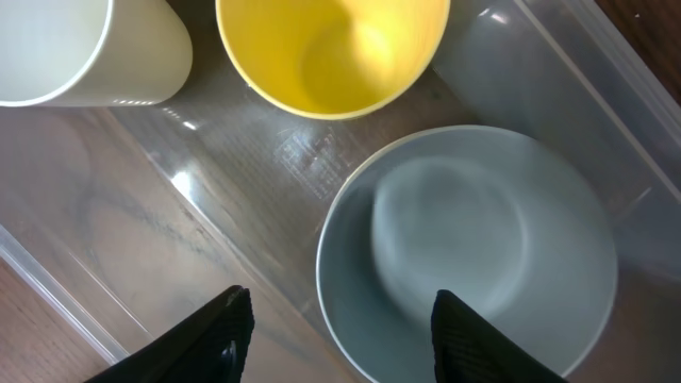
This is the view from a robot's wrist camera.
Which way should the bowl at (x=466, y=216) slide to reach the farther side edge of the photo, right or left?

Left.

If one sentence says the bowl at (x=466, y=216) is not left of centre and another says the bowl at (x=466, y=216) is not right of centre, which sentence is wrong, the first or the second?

The second.

